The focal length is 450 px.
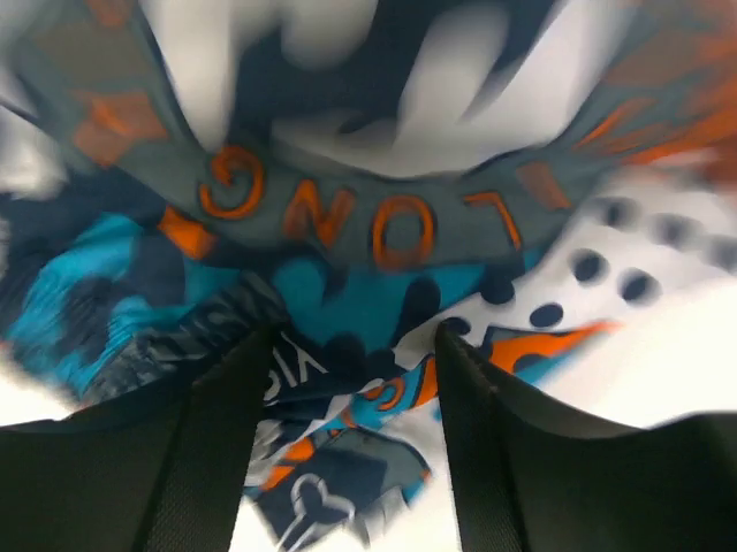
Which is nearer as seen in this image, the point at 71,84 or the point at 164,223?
the point at 71,84

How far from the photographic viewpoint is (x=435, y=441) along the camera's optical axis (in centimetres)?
16.2

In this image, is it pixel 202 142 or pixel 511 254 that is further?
pixel 511 254

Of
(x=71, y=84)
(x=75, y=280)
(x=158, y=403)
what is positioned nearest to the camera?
(x=158, y=403)

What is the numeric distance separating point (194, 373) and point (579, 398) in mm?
146

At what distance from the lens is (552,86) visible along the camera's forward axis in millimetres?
118

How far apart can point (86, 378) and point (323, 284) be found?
75 mm

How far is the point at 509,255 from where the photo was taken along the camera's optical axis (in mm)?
140

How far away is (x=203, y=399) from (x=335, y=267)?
5.9cm

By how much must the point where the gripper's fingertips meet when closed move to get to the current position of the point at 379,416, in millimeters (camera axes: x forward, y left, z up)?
(3, -10, -30)

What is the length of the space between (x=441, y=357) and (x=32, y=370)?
12.0 cm

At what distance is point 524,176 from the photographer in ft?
0.441

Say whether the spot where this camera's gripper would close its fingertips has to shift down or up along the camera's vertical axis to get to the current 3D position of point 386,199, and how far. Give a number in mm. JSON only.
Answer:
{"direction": "up", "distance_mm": 40}

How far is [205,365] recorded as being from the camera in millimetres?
104

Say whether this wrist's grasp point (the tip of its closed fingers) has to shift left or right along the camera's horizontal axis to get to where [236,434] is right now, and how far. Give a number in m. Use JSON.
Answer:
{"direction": "left", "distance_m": 0.026}

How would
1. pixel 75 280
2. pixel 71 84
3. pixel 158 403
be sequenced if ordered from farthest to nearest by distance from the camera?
pixel 75 280 > pixel 71 84 > pixel 158 403

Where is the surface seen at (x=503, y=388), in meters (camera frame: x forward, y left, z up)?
(0.092, -0.027, -0.022)

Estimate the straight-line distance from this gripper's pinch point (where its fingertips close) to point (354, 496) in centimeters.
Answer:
6.3

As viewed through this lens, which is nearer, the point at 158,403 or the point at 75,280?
the point at 158,403

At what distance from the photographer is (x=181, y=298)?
0.429ft

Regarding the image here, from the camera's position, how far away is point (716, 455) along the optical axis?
3.3 cm

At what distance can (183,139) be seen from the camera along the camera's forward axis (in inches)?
4.63

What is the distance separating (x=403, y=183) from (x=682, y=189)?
0.088 metres

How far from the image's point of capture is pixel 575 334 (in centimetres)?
15.3

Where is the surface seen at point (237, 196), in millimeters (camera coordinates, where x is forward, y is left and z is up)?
(125, 36, 23)

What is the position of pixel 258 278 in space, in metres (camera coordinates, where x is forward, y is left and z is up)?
(0.133, 0.032, 0.000)
